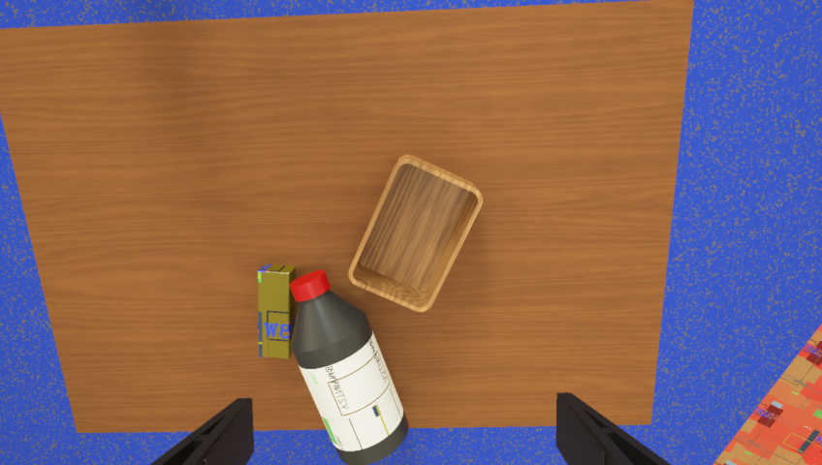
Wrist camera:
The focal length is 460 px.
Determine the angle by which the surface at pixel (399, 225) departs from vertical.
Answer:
90 degrees
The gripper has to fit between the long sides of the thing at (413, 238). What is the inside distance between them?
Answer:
64 mm
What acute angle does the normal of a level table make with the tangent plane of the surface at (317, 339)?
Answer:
57 degrees
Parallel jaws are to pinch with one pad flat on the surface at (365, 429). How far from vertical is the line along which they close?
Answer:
14 degrees
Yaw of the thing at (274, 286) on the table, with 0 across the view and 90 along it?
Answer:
86 degrees
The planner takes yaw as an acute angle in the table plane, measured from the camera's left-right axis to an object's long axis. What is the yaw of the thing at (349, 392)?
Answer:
71 degrees
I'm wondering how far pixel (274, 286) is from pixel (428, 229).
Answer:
138 mm
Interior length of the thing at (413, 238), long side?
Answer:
101 mm
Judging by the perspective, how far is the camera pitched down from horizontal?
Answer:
76 degrees
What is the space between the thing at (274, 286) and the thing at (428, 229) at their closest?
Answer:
53 mm
